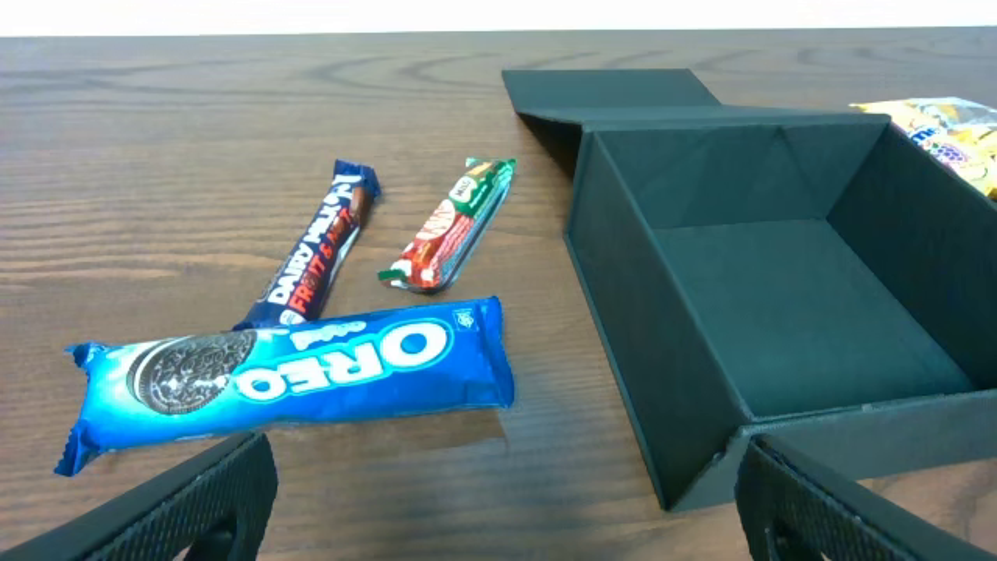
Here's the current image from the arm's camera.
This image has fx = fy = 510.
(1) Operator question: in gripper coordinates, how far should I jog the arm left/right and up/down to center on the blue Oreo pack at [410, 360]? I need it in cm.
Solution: left 4.0, down 5.6
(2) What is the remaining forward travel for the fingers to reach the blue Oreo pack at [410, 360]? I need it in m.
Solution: 0.112
